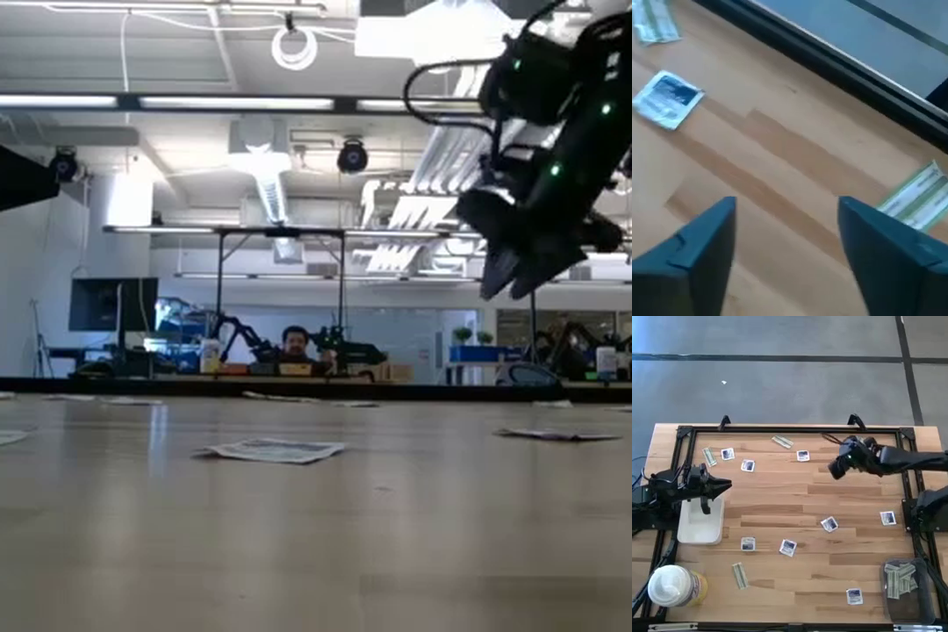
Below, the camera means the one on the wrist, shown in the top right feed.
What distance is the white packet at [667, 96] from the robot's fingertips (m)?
Close to 0.191 m.
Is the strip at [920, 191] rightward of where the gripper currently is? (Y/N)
Y
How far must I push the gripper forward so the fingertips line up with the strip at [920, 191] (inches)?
Around 5.0 in to go.
